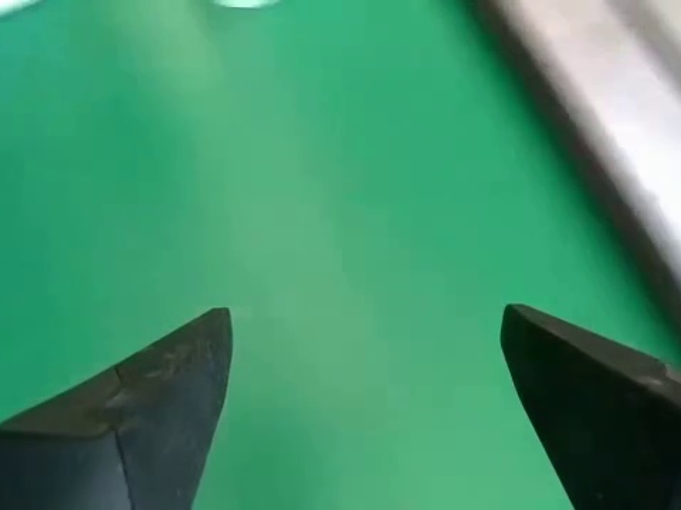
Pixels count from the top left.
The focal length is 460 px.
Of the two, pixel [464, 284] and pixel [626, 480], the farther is pixel [464, 284].
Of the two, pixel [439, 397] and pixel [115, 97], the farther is pixel [115, 97].
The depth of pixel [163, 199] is 0.277 meters.
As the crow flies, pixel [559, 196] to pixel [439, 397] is 0.154 meters.
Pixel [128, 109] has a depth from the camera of 0.296 meters.
